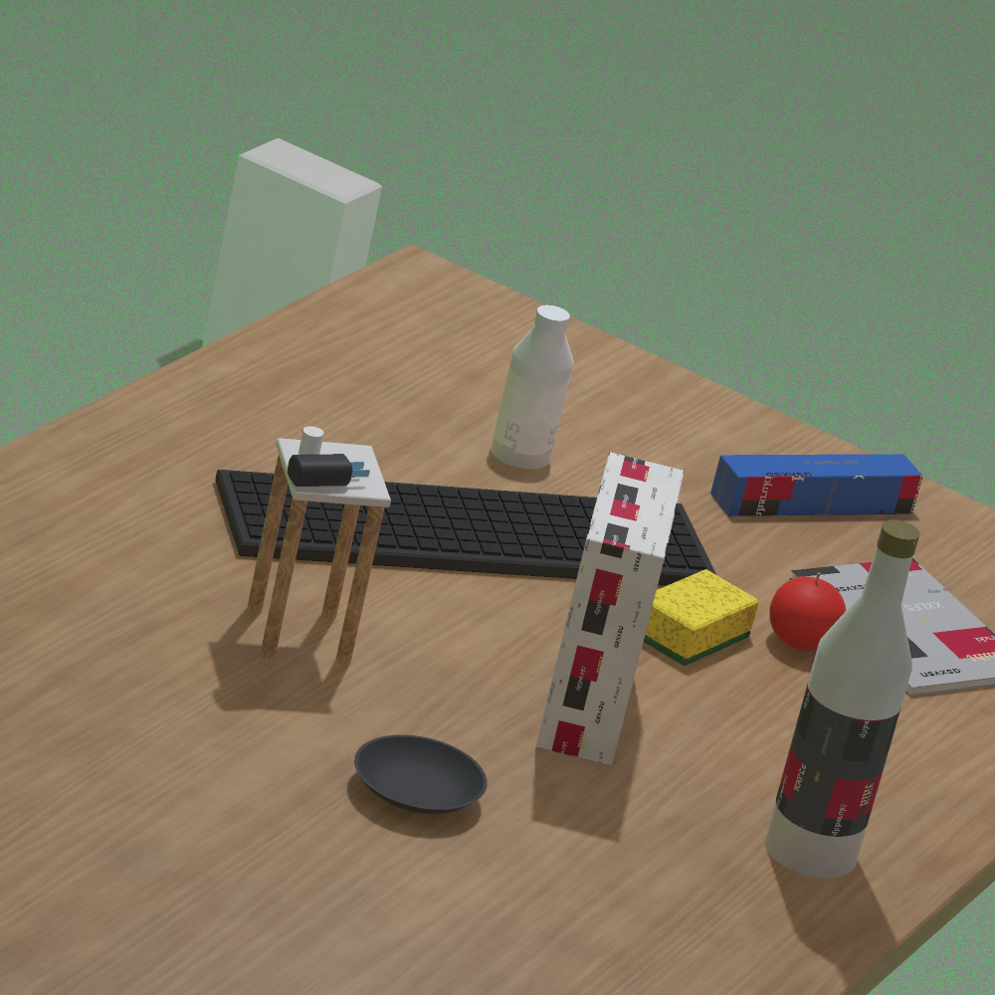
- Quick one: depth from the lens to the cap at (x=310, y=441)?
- Roughly 3.61 m.
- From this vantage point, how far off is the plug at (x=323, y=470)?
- Roughly 3.58 m.
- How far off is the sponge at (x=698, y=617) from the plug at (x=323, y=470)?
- Roughly 0.40 m.
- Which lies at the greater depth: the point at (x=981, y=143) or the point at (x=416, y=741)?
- The point at (x=981, y=143).
